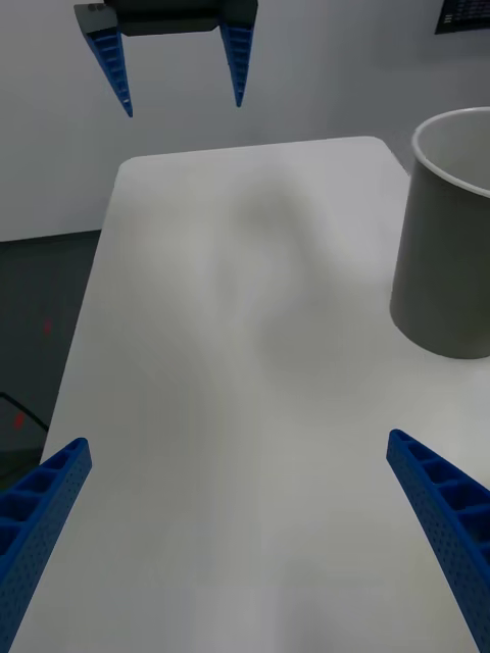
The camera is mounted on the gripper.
<question>Could you estimate how far pixel (x=42, y=392) is from the camera?</question>
<answer>Around 141 cm.</answer>
<question>Which lies at a shorter distance from the camera: pixel (x=419, y=120) or pixel (x=273, y=375)?</question>
<answer>Pixel (x=273, y=375).</answer>
<question>Along the viewing direction, how far away is pixel (x=304, y=325)?</question>
<answer>Around 55 cm.</answer>
<question>Along the viewing direction, how far away is pixel (x=39, y=614)?</question>
<answer>Around 34 cm.</answer>
<question>Tell me how far into the scene pixel (x=403, y=130) sits, measured from the camera.</question>
<answer>Around 180 cm.</answer>
